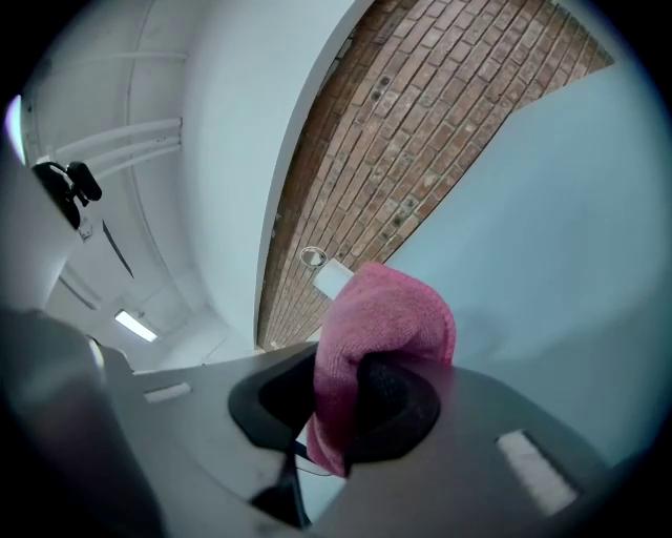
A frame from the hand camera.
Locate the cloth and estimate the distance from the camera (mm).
(383, 314), 84 millimeters

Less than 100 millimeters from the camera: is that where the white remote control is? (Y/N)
This image doesn't seem to have a white remote control in it.

